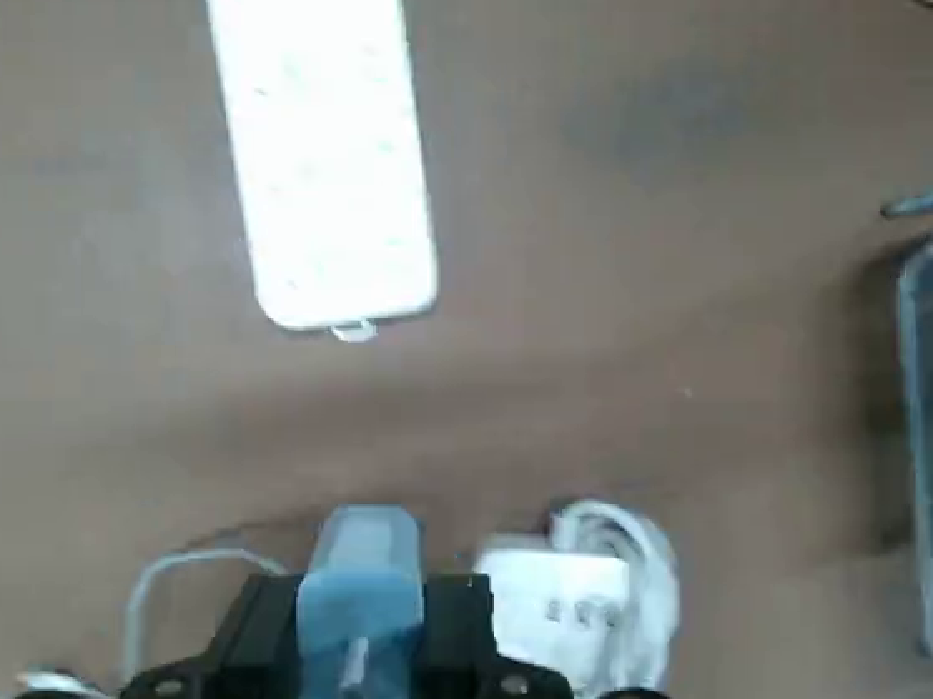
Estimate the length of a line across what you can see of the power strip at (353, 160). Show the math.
Actual span ≈ 8.3 cm
Edges: (236, 176), (421, 151)
Span in pixels = √((421 − 236)² + (176 − 151)²) = 187 px
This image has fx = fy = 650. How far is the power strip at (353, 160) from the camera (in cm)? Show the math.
Distance from the camera = focal length × actual span ÷ span in pixels = 650 × 8.3 ÷ 187 = 28.9 cm
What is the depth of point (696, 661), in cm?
37.8
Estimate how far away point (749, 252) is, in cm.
34.4
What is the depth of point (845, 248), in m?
0.354
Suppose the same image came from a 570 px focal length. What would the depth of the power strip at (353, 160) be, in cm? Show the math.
Distance from the camera = focal length × actual span ÷ span in pixels = 570 × 8.3 ÷ 187 = 25.3 cm
